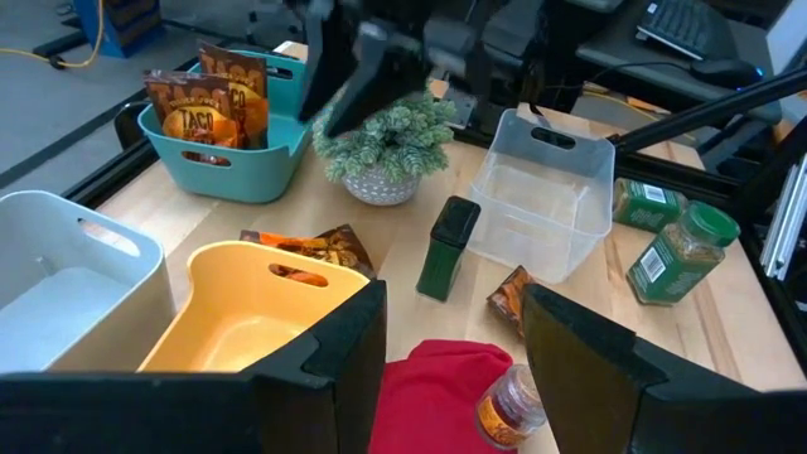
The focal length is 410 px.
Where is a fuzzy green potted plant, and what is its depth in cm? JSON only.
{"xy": [385, 153], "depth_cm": 39.8}
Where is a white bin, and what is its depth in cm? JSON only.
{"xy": [85, 290], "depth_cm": 33.3}
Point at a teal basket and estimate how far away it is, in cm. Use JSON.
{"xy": [250, 182], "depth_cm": 41.0}
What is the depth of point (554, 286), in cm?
41.9
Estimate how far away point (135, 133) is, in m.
0.479
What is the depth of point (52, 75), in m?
2.089
